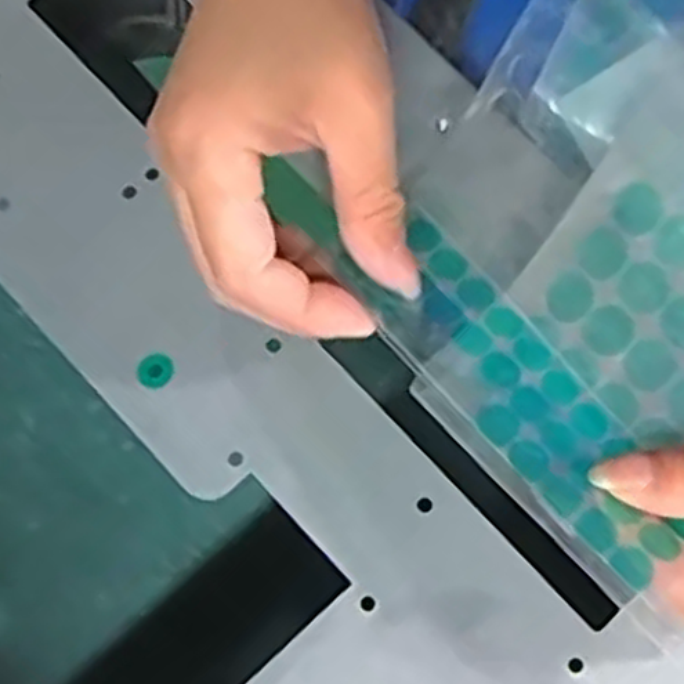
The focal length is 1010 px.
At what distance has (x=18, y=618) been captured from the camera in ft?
1.488

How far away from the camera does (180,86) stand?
10.64 inches

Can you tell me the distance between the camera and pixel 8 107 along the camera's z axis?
37.5 cm

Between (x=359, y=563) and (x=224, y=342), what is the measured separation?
8.5 cm

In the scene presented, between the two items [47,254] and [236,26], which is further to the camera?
[47,254]

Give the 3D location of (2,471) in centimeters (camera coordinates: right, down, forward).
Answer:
(-15.1, 5.9, 47.0)

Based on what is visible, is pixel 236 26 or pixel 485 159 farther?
pixel 485 159

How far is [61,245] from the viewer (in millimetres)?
356

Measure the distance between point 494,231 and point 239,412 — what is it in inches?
4.19

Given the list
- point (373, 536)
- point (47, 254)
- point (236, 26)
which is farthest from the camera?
point (47, 254)

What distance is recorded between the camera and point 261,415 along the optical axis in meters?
0.331

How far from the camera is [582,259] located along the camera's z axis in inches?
11.47

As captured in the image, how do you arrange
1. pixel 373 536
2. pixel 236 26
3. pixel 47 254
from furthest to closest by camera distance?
pixel 47 254, pixel 373 536, pixel 236 26

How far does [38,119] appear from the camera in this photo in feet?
1.223

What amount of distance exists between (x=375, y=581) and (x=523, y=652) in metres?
0.051

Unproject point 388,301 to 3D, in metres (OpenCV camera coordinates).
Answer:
(0.015, -0.012, 0.302)

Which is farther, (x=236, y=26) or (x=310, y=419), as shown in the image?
(x=310, y=419)

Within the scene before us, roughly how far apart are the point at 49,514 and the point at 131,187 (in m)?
0.178

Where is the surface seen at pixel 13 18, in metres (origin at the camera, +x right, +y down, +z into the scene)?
(-0.114, -0.114, 0.382)

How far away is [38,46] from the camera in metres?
0.380

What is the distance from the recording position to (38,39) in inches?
14.97

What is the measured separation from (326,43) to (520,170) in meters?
0.107

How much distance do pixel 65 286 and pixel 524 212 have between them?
156 mm
